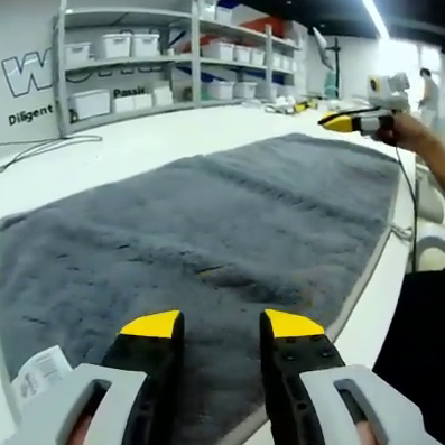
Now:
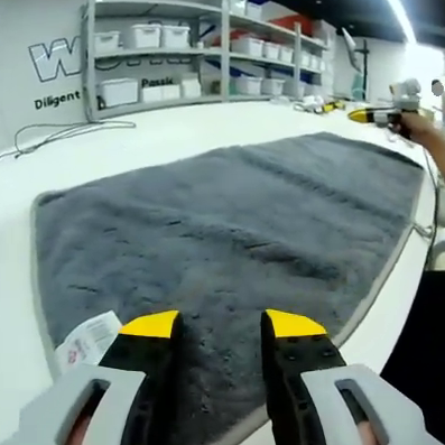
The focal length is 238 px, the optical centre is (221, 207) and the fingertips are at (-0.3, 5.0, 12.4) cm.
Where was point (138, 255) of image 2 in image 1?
[87, 282]
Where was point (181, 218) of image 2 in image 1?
[131, 240]
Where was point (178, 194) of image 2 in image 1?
[134, 212]
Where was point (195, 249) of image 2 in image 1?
[144, 274]
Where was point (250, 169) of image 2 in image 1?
[211, 180]
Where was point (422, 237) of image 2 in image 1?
[401, 240]
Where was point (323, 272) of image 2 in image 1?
[283, 297]
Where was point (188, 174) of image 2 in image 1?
[147, 189]
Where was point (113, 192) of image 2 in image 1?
[71, 213]
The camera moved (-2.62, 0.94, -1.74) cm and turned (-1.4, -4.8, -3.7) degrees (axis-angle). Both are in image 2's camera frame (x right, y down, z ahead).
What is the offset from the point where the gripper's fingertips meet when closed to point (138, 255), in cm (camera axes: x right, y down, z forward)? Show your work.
Match in image 1: (87, 282)
Lens distortion: too large to triangulate
Estimated depth ≈ 18.3 cm
Right of the camera ≈ -6.7 cm
Down from the camera ≈ 3.8 cm
From the fingertips = (right, down, depth) - fingertips = (-6.7, 3.8, 18.3) - (-0.3, 5.0, 12.4) = (-6.4, -1.2, 5.9) cm
Between the fingers? no
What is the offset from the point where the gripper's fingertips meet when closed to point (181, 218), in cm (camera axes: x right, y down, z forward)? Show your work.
Match in image 1: (131, 240)
Lens distortion: too large to triangulate
Estimated depth ≈ 22.9 cm
Right of the camera = (x - centre x) · depth / focal length = (181 - 221) · 22.9 / 238 = -3.8 cm
Down from the camera = (y - centre y) · depth / focal length = (218 - 207) · 22.9 / 238 = 1.1 cm
From the fingertips = (right, down, depth) - fingertips = (-3.8, 1.1, 22.9) - (-0.3, 5.0, 12.4) = (-3.5, -3.9, 10.5) cm
Between the fingers? no
